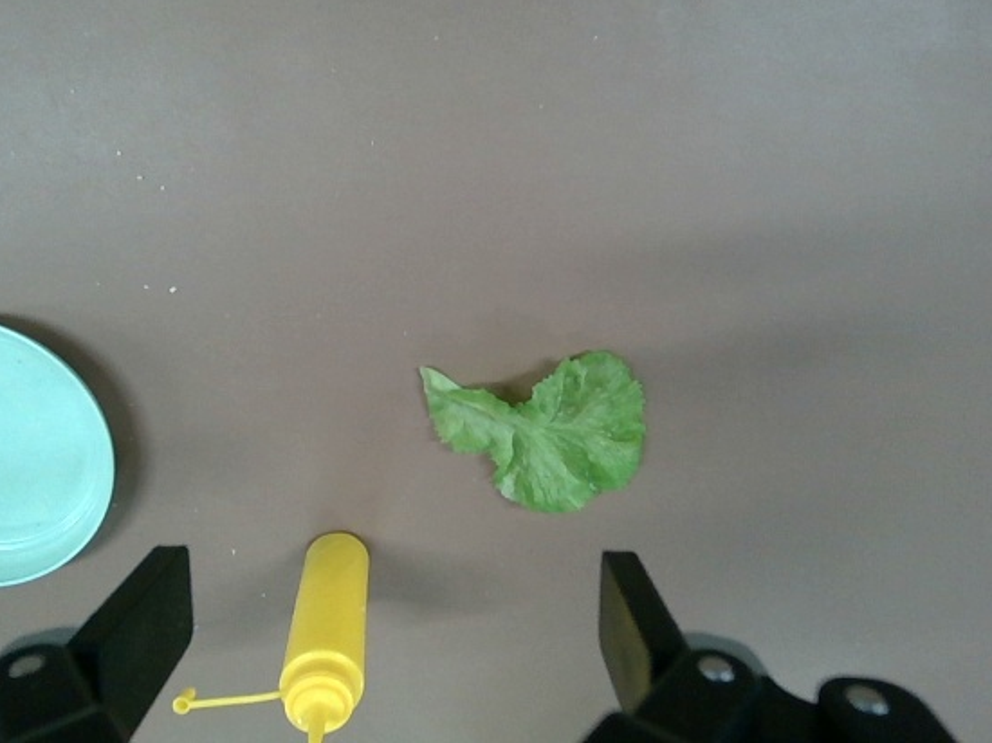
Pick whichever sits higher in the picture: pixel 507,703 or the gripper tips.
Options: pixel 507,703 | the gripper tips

the gripper tips

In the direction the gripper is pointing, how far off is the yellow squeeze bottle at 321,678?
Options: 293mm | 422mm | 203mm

203mm

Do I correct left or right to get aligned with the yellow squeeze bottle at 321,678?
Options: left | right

left

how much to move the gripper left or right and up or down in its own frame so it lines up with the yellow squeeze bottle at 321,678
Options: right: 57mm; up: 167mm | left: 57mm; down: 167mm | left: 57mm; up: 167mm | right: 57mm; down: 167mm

left: 57mm; down: 167mm

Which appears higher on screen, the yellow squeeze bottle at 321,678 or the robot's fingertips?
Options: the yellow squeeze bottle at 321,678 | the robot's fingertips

the robot's fingertips

